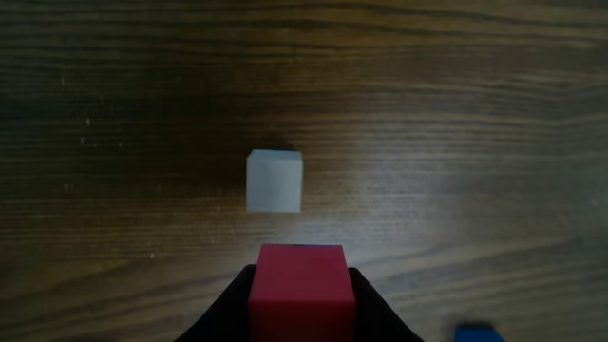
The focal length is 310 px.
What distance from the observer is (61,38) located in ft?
0.501

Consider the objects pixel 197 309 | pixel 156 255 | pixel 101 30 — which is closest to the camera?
pixel 197 309

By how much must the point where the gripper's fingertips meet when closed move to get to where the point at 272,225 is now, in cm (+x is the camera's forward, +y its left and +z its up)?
(8.0, 1.5, 0.5)

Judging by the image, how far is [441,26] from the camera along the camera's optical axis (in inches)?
6.20

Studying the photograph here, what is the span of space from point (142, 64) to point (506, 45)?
19.0cm

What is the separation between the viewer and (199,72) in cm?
15.8

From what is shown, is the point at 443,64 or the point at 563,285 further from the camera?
the point at 563,285

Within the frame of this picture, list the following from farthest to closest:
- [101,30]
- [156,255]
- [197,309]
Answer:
[156,255] > [101,30] > [197,309]

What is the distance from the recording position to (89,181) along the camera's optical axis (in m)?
0.168

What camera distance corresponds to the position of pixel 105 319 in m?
0.186

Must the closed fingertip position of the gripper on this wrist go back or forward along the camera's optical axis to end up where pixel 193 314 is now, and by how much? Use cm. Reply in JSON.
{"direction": "back", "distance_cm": 2.9}

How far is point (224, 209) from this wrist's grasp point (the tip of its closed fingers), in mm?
89

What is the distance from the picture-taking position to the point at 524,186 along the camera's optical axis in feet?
0.580

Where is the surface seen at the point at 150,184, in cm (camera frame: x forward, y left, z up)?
(16.9, 8.1, -0.7)

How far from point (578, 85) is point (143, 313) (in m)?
0.281

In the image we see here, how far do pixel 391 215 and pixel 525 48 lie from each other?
0.113 m

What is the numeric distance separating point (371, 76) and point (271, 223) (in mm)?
98

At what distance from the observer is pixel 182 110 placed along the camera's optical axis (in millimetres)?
162

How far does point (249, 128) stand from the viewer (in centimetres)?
16.5

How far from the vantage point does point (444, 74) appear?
0.163 metres

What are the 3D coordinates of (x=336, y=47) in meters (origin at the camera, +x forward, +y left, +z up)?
(0.158, -0.020, 0.064)

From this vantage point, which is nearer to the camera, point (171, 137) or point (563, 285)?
point (171, 137)

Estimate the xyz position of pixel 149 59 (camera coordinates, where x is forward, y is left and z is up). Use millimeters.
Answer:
(156, 75, 57)

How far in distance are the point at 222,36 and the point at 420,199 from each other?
0.139 meters

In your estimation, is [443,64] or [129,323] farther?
[129,323]

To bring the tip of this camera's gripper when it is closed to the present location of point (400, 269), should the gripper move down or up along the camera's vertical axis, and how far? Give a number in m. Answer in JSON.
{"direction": "down", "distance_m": 0.023}

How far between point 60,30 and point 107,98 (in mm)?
38
